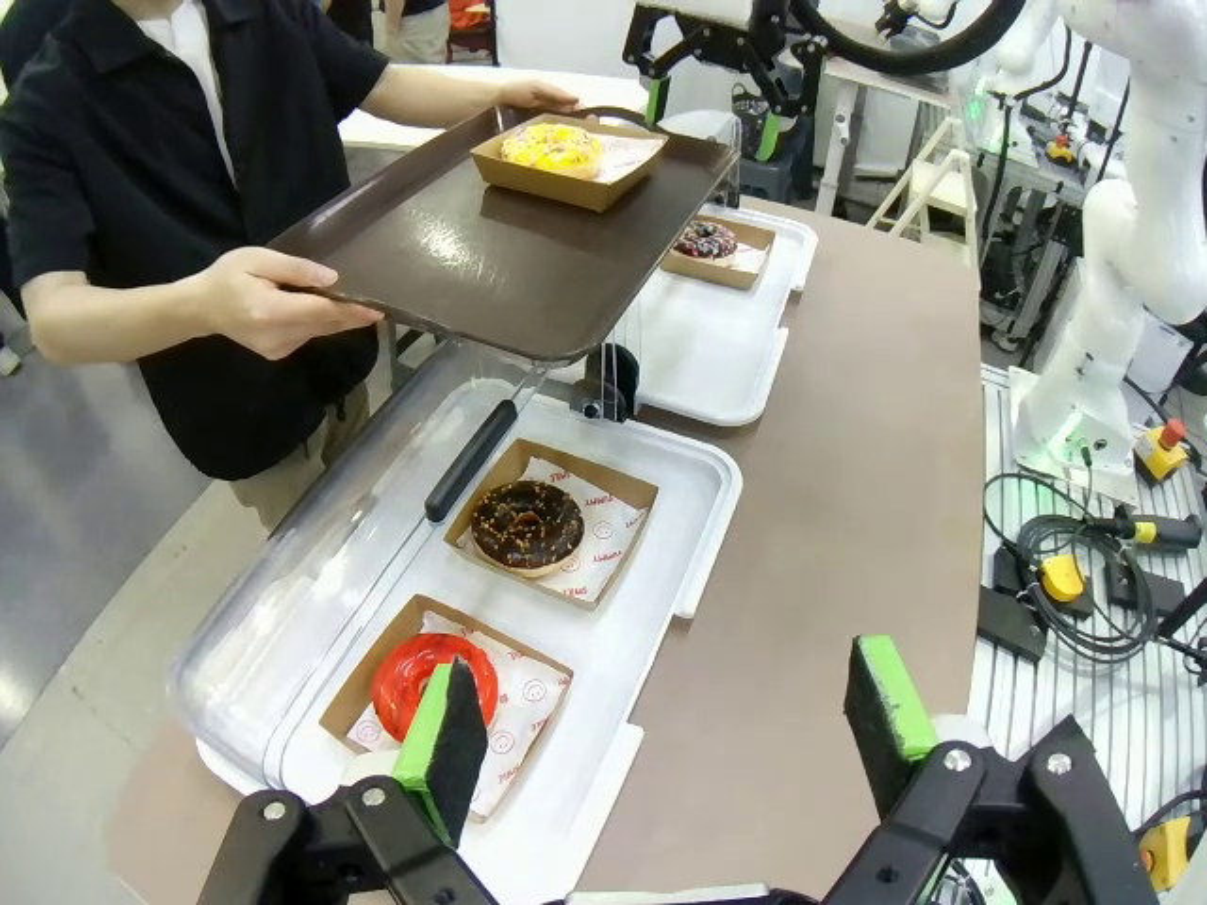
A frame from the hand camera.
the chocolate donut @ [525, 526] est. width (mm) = 91
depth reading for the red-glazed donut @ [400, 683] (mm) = 460
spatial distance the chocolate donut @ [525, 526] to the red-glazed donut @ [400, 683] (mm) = 167
